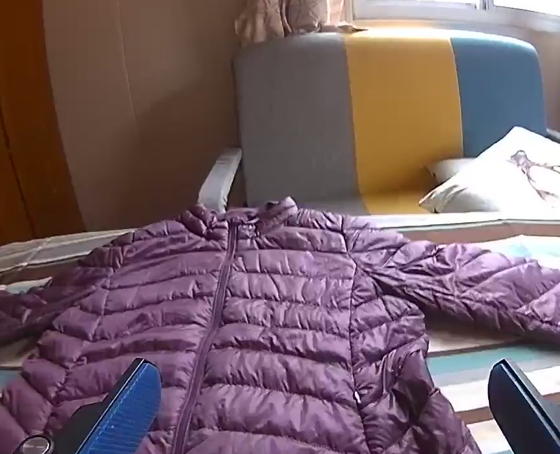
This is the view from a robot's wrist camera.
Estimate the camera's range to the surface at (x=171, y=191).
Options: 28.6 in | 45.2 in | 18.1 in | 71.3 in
71.3 in
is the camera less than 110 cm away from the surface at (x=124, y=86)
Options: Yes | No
No
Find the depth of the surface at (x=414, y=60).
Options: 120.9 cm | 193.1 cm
120.9 cm
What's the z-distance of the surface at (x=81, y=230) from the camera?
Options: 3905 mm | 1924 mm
1924 mm
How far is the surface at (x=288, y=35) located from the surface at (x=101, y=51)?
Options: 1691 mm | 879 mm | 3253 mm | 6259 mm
879 mm
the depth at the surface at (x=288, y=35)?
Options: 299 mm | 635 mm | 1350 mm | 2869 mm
1350 mm
